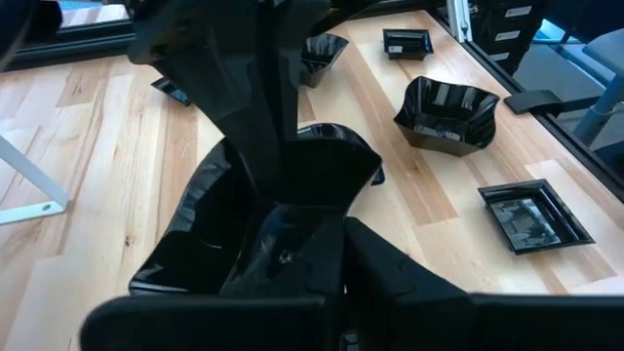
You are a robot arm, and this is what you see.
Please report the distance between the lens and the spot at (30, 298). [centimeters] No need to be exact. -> Maybe 24 centimeters.
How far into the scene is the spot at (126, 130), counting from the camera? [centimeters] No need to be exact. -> The depth is 36 centimeters.
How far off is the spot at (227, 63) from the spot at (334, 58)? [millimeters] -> About 295 millimeters, straight-line.
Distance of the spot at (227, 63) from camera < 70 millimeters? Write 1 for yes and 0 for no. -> 0
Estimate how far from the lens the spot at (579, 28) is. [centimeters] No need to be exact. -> 187 centimeters, roughly.
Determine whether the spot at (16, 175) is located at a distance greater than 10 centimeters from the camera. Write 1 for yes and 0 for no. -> 1
